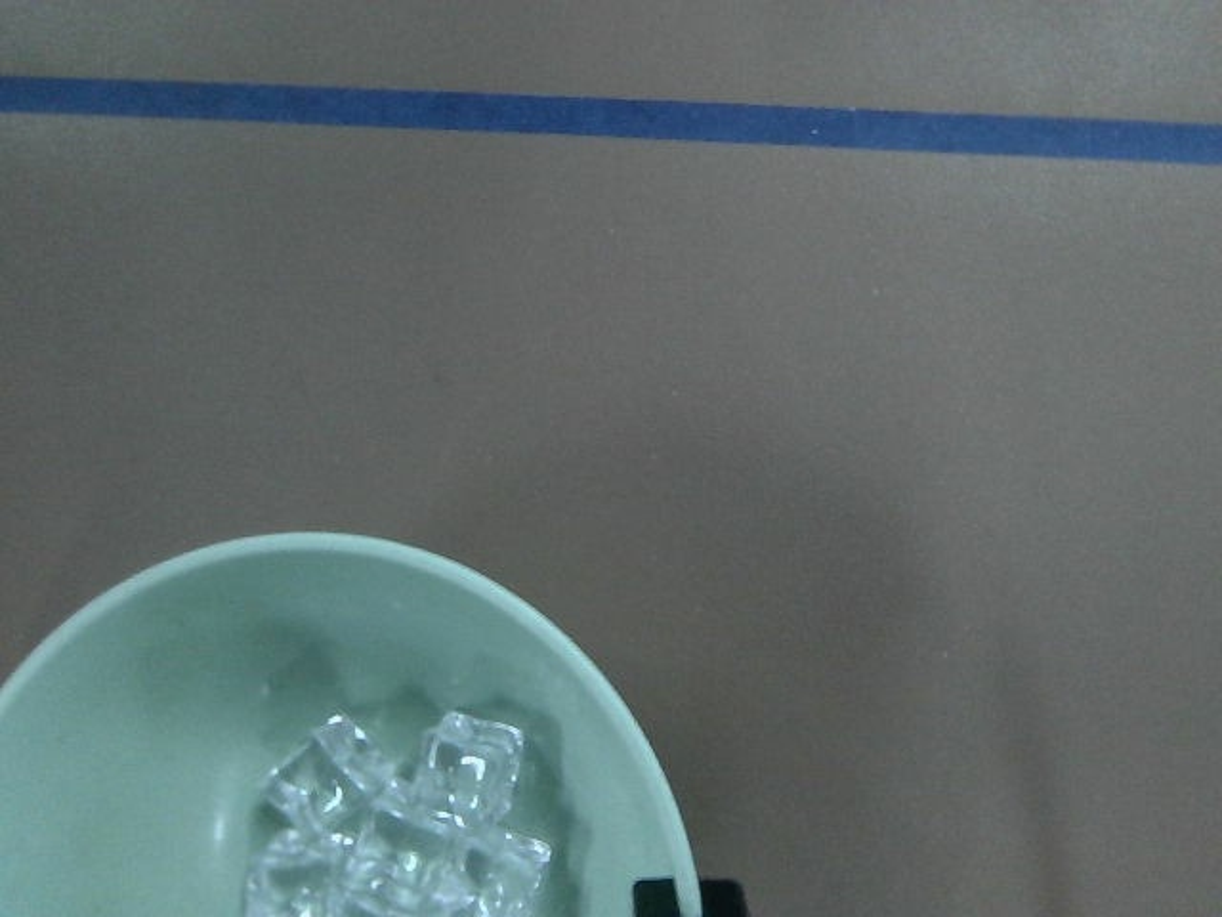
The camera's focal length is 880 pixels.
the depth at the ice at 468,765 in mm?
189 millimeters
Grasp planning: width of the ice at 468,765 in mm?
21 millimeters
